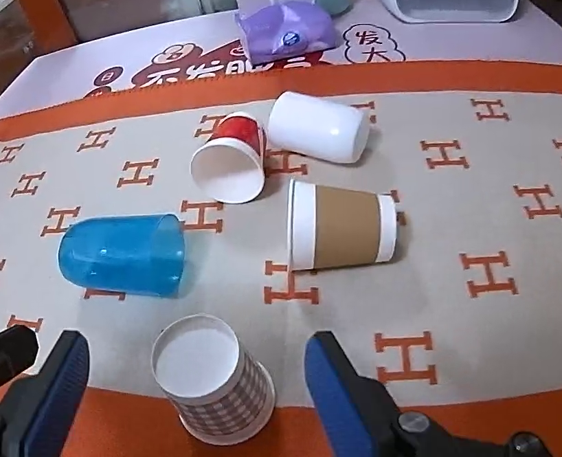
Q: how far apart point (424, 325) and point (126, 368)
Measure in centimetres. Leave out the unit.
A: 24.4
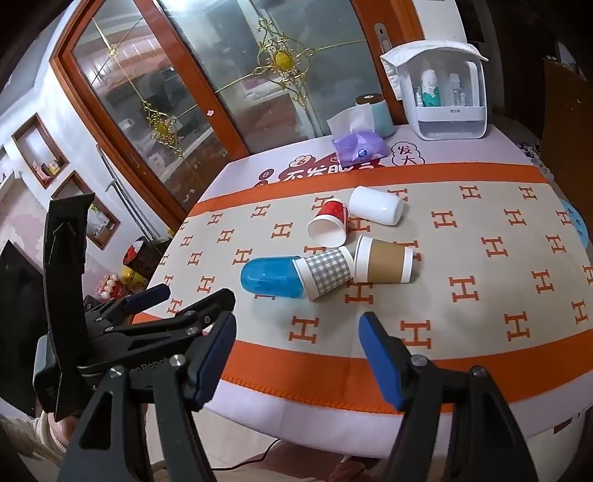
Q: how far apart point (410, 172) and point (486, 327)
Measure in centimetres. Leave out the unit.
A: 39.3
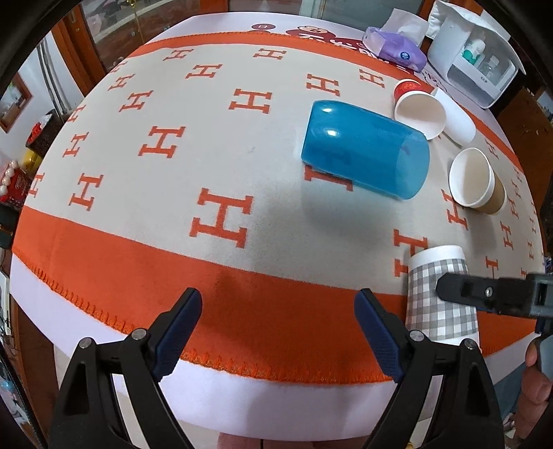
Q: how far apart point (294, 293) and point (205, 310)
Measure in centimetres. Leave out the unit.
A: 6.7
